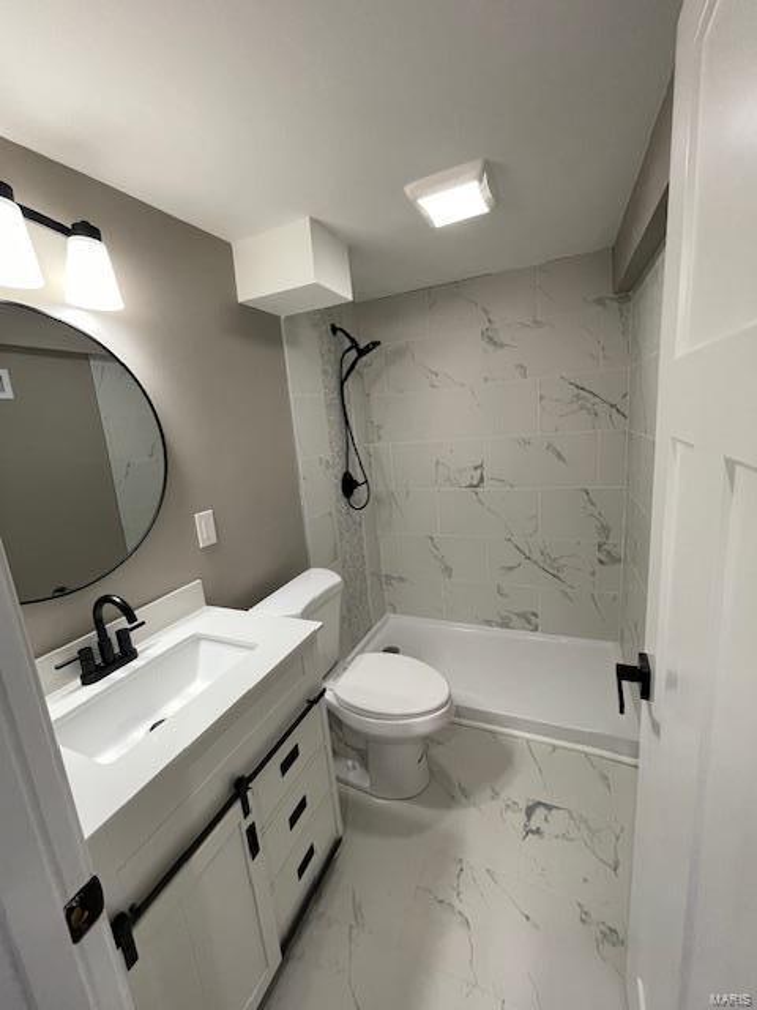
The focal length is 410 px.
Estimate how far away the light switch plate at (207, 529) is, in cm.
148.9
